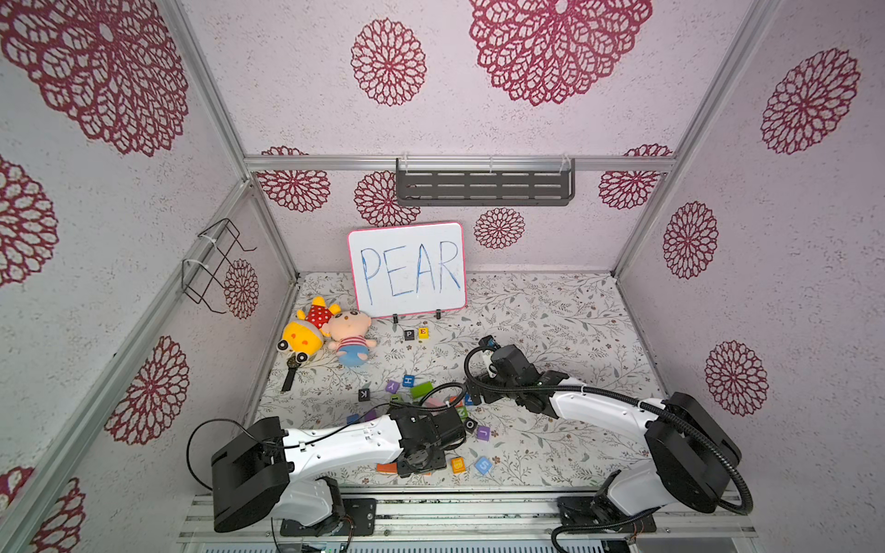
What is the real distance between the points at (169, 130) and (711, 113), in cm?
123.0
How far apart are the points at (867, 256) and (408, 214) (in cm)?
98.6
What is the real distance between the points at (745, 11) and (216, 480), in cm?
127.6
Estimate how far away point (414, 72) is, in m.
0.795
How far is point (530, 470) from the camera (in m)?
0.821
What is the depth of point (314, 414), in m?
0.908
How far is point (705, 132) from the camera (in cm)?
86.7
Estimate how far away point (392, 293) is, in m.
1.067
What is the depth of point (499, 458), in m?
0.839
